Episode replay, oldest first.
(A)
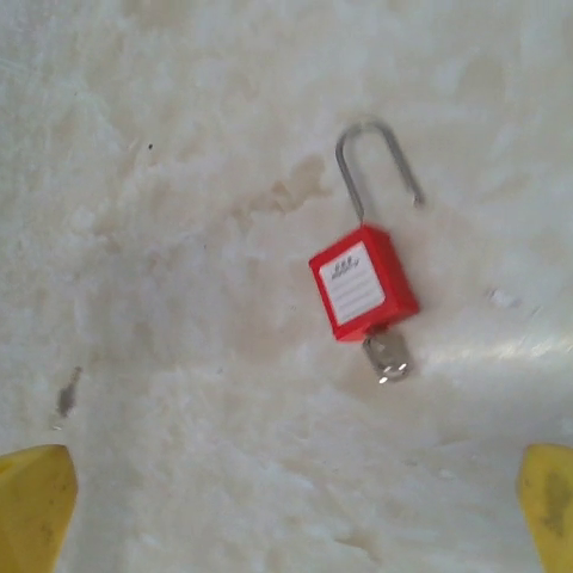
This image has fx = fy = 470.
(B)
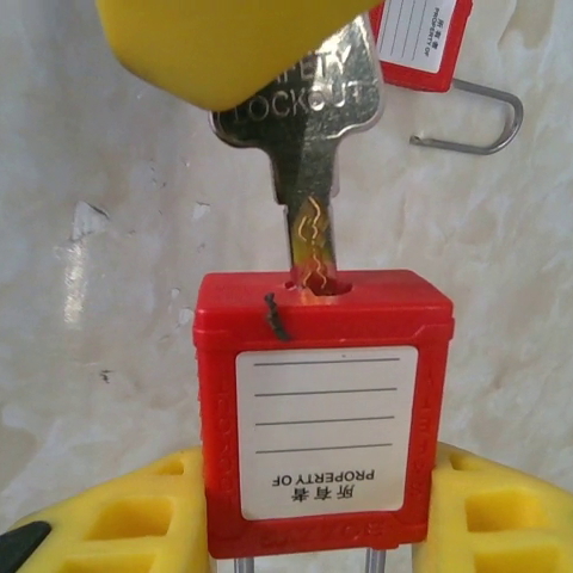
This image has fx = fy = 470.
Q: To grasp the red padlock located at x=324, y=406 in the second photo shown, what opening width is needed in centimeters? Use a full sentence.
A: For the red padlock located at x=324, y=406 in the second photo shown, the width is 3.6 cm.
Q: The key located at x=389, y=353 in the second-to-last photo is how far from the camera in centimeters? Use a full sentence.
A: The key located at x=389, y=353 in the second-to-last photo has a depth from the camera of 22.7 cm.
